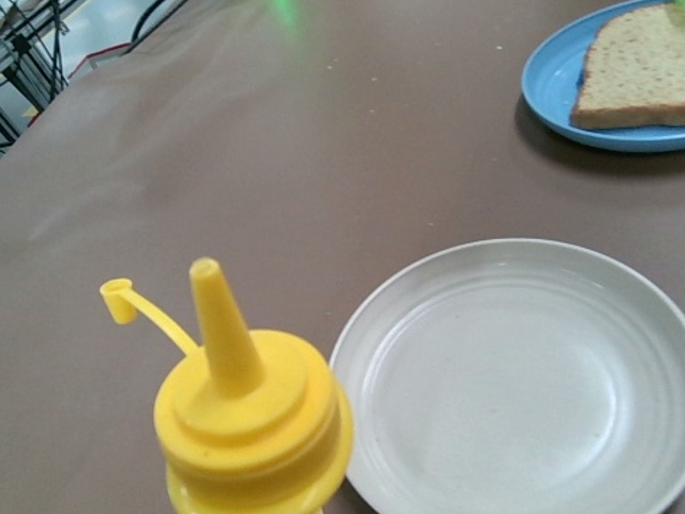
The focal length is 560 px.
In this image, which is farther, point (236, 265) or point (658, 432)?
point (236, 265)

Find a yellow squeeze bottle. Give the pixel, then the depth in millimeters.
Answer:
(254, 430), 106 millimeters

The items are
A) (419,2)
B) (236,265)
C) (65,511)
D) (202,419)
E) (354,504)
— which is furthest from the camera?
(419,2)

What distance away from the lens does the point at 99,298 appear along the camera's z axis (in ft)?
1.644

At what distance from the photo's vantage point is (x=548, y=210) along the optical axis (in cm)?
41.2

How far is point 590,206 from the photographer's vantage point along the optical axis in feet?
1.322

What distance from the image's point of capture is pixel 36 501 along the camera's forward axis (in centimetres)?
36.7

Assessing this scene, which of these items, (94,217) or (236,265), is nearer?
(236,265)

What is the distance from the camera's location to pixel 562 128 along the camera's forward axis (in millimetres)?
435

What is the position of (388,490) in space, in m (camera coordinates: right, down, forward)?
(0.024, 0.123, 0.289)

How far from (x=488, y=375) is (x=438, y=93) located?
12.75 inches

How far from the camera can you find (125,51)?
3.059 ft

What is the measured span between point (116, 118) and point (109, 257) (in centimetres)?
30.0

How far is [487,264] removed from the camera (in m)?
0.371

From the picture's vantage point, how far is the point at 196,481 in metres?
0.106

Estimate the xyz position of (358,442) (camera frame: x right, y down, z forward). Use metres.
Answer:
(0.009, 0.105, 0.312)

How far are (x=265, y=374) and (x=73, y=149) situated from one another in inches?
28.71

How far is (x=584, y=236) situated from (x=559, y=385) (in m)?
0.120
